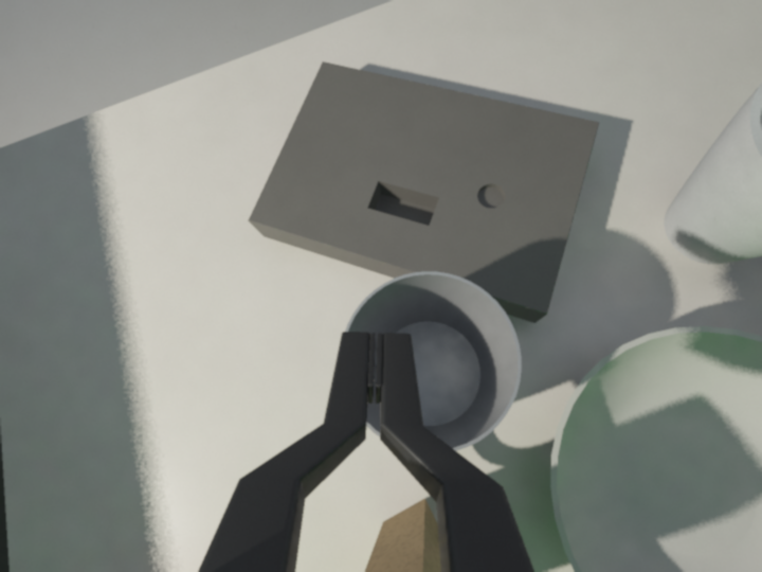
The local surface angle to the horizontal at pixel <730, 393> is 39 degrees.
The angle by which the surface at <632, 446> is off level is 0 degrees.
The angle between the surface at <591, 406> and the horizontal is 48 degrees.
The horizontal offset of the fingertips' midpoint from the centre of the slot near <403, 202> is 107 mm.
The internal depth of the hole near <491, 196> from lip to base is 4 mm.
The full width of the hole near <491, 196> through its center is 17 mm.
